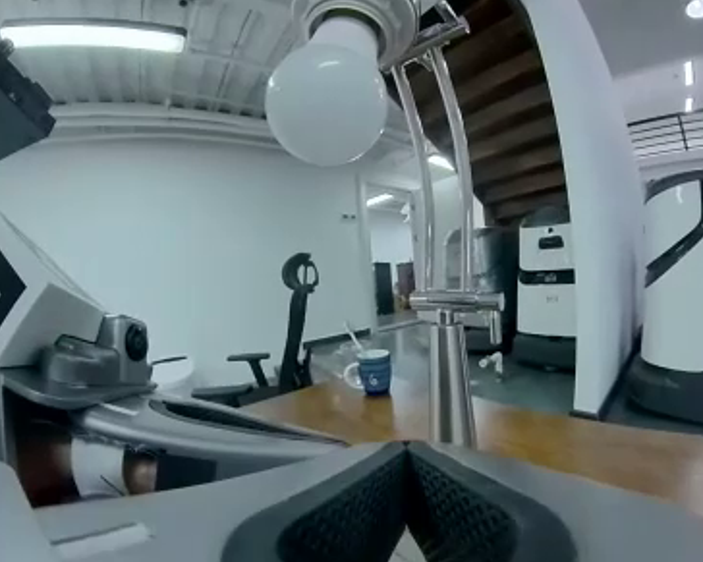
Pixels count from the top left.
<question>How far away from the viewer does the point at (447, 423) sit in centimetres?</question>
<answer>15 cm.</answer>
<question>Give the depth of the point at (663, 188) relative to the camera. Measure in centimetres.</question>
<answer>72 cm.</answer>
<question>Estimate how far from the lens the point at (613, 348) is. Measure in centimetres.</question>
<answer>93 cm.</answer>
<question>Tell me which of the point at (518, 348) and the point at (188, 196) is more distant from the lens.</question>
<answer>The point at (188, 196).</answer>
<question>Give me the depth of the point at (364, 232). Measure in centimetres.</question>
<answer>348 cm.</answer>
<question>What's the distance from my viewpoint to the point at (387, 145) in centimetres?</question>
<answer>318 cm.</answer>
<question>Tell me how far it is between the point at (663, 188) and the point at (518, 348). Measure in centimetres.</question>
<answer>125 cm.</answer>
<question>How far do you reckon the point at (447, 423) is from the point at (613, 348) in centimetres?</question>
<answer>134 cm.</answer>
